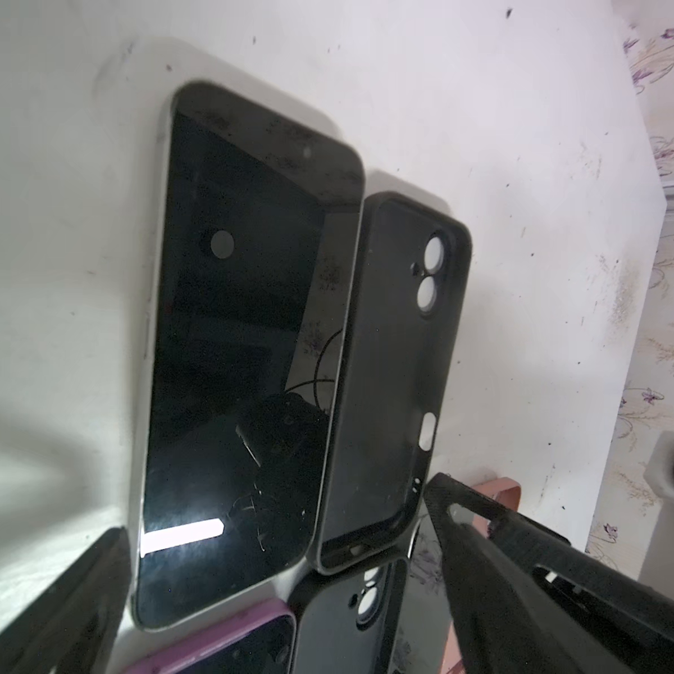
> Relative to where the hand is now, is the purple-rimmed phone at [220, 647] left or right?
left
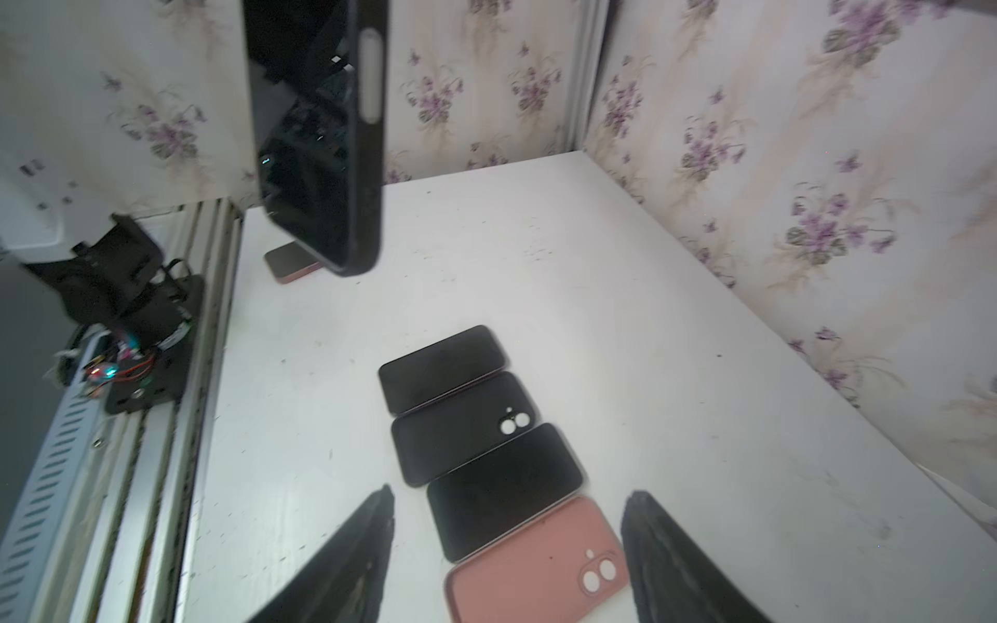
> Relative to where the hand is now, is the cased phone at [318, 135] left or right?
left
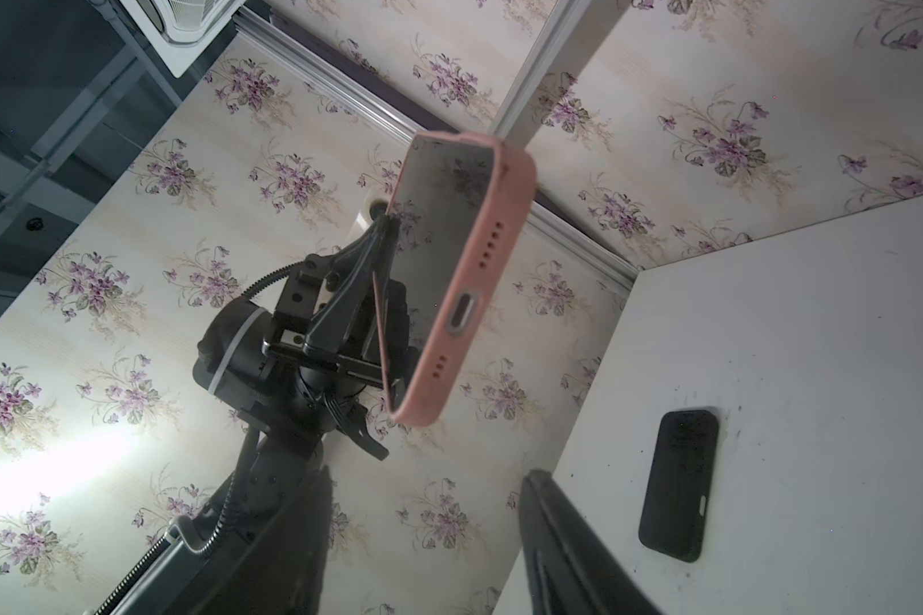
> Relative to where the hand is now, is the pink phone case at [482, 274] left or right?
right
